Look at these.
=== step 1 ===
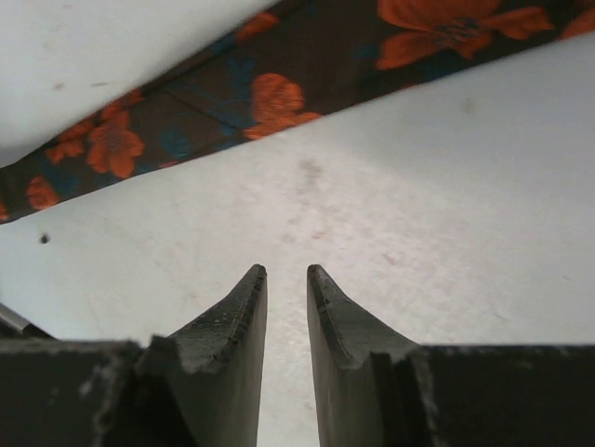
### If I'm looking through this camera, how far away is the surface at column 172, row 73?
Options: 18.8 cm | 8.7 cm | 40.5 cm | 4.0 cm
18.8 cm

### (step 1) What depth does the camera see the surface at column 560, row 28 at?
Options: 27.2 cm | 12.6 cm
12.6 cm

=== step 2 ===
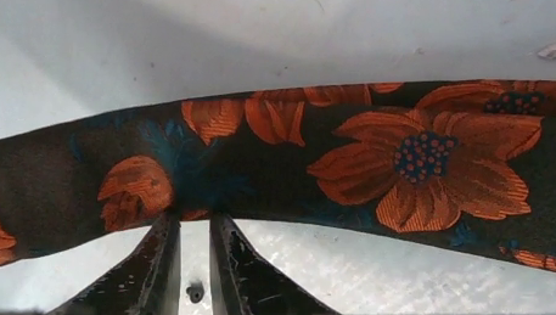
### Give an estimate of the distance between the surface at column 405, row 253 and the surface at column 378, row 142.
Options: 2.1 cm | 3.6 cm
3.6 cm

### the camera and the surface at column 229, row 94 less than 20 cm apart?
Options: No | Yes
Yes

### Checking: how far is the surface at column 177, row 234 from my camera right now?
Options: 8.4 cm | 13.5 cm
13.5 cm

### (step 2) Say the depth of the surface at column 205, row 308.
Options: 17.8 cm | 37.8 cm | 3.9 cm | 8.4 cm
17.8 cm

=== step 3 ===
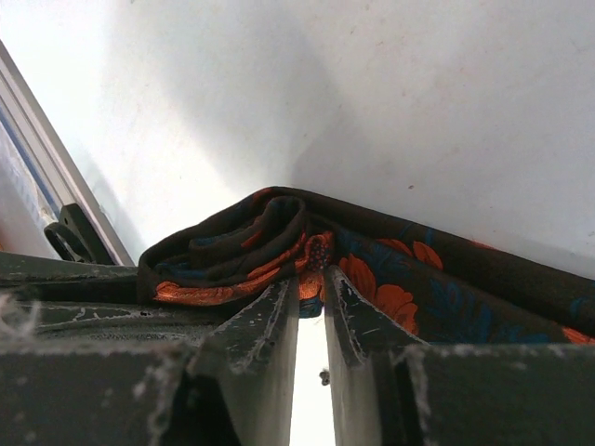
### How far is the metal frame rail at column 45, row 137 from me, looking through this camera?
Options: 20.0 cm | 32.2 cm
32.2 cm

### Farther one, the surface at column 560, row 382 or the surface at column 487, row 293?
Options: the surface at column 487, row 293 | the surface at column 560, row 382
the surface at column 487, row 293

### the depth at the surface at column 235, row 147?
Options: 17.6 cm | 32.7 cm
17.6 cm

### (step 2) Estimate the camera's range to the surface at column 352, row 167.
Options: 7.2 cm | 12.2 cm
12.2 cm

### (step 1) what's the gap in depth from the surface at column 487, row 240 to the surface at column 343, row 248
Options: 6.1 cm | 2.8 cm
2.8 cm

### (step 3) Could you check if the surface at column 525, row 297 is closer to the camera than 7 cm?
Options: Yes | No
No

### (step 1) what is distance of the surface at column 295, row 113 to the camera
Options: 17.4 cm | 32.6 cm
17.4 cm

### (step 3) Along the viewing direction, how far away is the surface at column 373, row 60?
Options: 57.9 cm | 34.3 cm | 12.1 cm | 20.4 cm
12.1 cm

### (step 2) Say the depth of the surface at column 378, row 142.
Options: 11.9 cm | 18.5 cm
11.9 cm

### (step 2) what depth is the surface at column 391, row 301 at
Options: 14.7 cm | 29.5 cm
14.7 cm

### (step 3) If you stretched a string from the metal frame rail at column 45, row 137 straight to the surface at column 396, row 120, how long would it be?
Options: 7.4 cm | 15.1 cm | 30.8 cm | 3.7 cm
30.8 cm

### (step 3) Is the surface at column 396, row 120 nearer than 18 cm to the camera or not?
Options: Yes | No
Yes

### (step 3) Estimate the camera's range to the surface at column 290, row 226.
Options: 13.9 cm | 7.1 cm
13.9 cm

